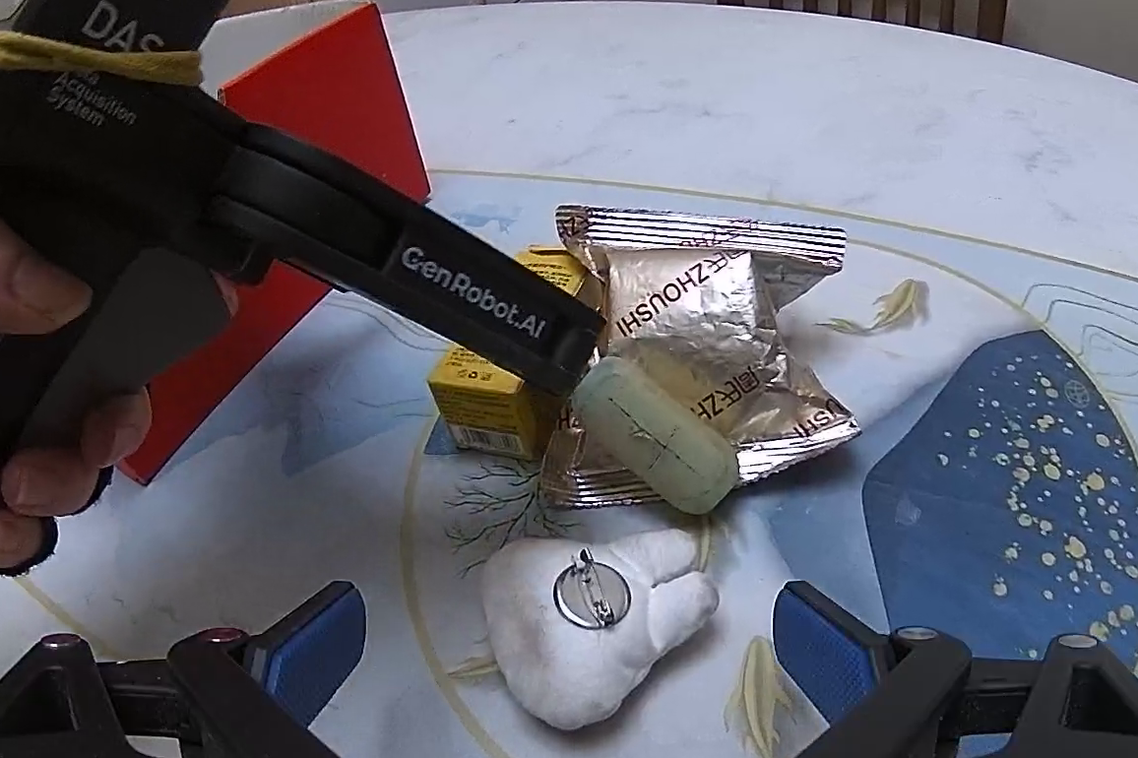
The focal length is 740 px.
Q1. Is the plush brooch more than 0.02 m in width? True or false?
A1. true

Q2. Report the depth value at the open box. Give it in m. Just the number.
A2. 0.280

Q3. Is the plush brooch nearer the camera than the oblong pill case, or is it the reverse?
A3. plush brooch

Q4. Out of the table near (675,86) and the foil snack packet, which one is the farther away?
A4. table

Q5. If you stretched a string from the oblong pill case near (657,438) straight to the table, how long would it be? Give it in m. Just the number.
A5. 0.302

